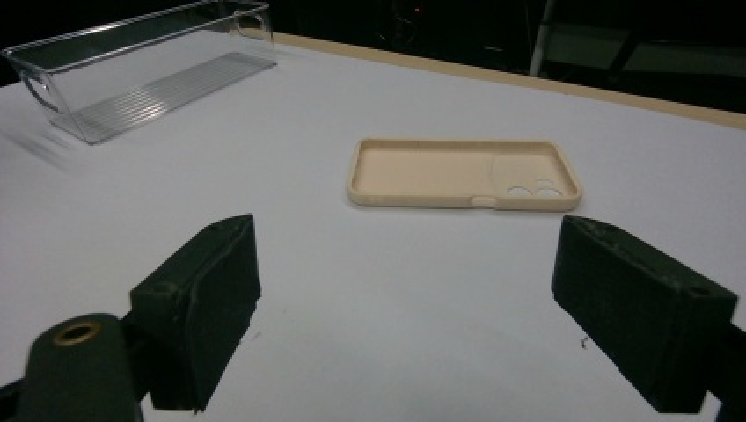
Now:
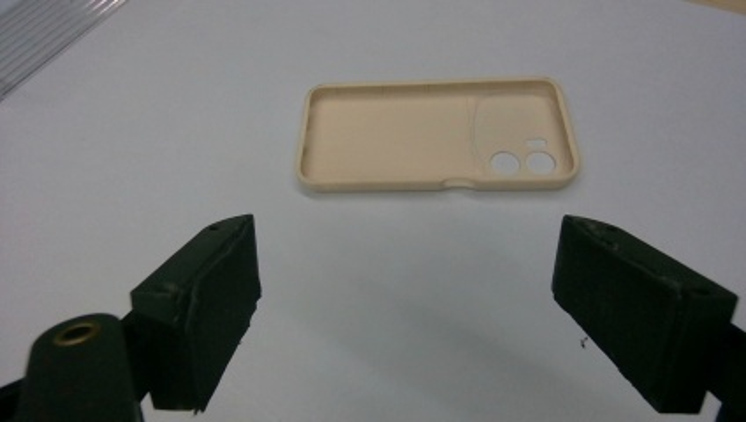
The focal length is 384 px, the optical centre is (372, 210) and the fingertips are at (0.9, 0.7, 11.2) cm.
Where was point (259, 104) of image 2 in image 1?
[317, 150]
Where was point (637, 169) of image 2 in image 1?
[630, 201]
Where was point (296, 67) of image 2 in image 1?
[349, 130]
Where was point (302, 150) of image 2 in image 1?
[352, 179]
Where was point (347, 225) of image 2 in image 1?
[388, 228]
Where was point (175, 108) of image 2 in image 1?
[247, 150]
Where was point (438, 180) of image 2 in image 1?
[468, 196]
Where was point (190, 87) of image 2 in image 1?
[262, 138]
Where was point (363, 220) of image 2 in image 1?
[402, 225]
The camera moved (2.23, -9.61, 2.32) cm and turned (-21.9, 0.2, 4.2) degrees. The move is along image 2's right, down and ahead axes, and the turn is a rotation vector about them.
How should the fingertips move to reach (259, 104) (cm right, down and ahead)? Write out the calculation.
In image 1: (317, 150)
Lens distortion: small
Without the rotation = (317, 150) rotated by (21.9, -0.2, -4.2) degrees = (297, -13)
Parallax in y = -13 − 104 = -117 px
Pixels from centre = -13 − 210 = -223 px
Depth = (focal length × move down − pixels from centre × move ahead) ÷ parallax = (384 × (-9.61) − (-223) × 2.32) ÷ (-117) = (-3690.24 − (-517.36)) ÷ (-117) = -3172.88 ÷ (-117) = 27.1 cm
Right of the camera = (x − centre x) × depth ÷ focal length = (259 − 372) × 27.1 ÷ 384 = -8.0 cm
Down from the camera = (y − centre y) × depth ÷ focal length = (104 − 210) × 27.1 ÷ 384 = -7.5 cm
Offset = (right, down, depth) − fingertips = (-8.0, -7.5, 27.1) − (0.9, 0.7, 11.2) = (-8.9, -8.2, 15.9) cm
Is that point where the fingertips would close? no
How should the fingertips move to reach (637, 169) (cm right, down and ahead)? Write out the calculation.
In image 1: (630, 201)
Lens distortion: small
Without the rotation = (630, 201) rotated by (21.9, -0.2, -4.2) degrees = (646, 24)
Parallax in y = 24 − 169 = -145 px
Pixels from centre = 24 − 210 = -186 px
Depth = (focal length × move down − pixels from centre × move ahead) ÷ parallax = (384 × (-9.61) − (-186) × 2.32) ÷ (-145) = (-3690.24 − (-431.52)) ÷ (-145) = -3258.72 ÷ (-145) = 22.5 cm
Right of the camera ≈ 15.7 cm
Down from the camera ≈ -2.4 cm
Offset = (right, down, depth) − fingertips = (15.7, -2.4, 22.5) − (0.9, 0.7, 11.2) = (14.8, -3.1, 11.3) cm
Is that point where the fingertips would close? no
